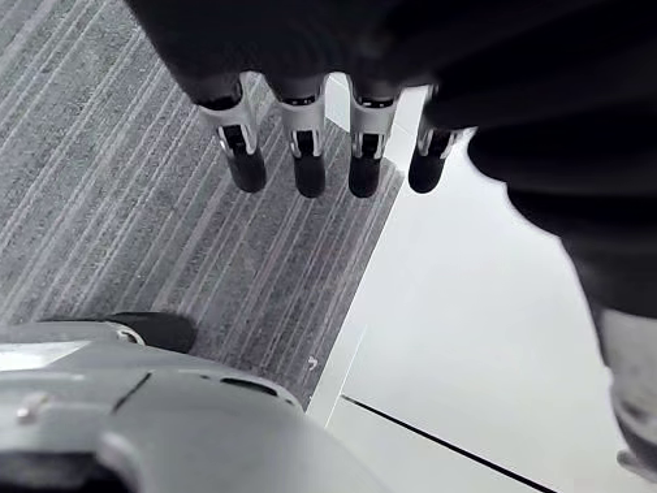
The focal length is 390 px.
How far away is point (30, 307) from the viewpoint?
0.563 metres

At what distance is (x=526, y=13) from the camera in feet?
0.164

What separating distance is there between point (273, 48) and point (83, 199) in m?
0.618

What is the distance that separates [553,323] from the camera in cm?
31.1

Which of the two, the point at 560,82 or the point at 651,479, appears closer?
the point at 560,82

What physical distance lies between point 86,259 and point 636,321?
25.57 inches

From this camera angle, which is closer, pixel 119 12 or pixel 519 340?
pixel 519 340

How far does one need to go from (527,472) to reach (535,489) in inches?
0.47

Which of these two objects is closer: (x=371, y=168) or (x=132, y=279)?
(x=371, y=168)

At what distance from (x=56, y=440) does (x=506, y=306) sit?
0.347 meters

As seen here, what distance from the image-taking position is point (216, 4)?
6.5cm

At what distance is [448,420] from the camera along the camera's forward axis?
365 millimetres

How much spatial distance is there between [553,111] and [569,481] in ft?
0.917

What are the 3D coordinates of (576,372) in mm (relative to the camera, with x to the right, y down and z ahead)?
(179, 91, 273)

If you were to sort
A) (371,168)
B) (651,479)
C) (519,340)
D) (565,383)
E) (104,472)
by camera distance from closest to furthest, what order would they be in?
(104,472), (371,168), (651,479), (565,383), (519,340)

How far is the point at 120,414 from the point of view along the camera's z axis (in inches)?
6.32

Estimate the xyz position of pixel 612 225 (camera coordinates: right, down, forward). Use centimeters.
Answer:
(4.5, -0.3, 6.0)

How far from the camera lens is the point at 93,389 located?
0.189 meters

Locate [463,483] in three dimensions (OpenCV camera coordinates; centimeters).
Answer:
(11.1, 19.2, 31.7)

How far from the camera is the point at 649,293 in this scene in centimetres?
7.4

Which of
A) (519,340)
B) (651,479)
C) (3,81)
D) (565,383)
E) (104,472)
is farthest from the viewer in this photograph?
(3,81)

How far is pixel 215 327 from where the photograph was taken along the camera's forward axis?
63.4 cm

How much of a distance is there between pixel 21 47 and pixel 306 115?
26.24 inches
